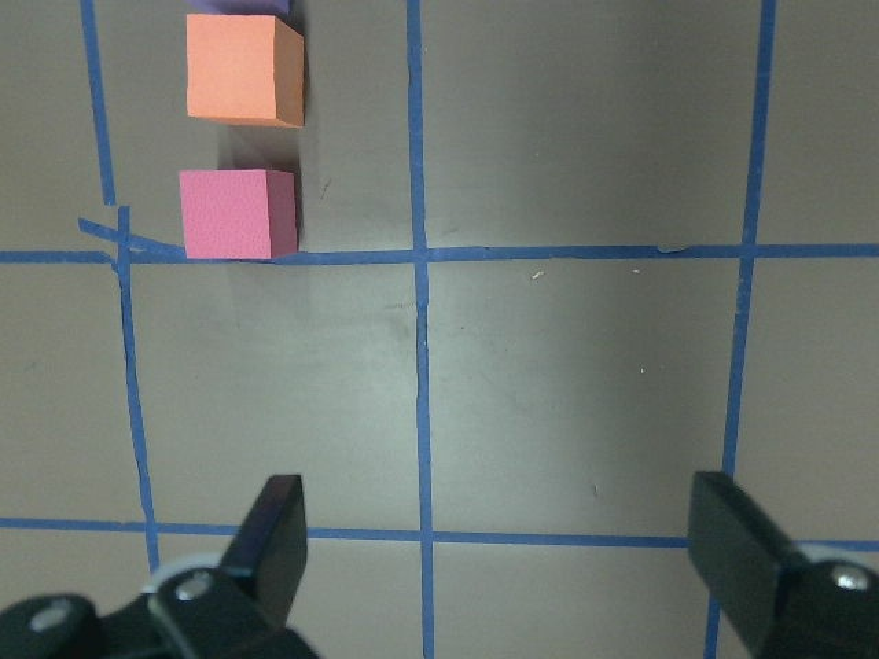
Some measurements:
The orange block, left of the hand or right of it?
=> left
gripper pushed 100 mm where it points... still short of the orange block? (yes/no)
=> Yes
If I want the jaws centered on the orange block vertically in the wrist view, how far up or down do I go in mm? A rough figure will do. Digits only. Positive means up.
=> 152
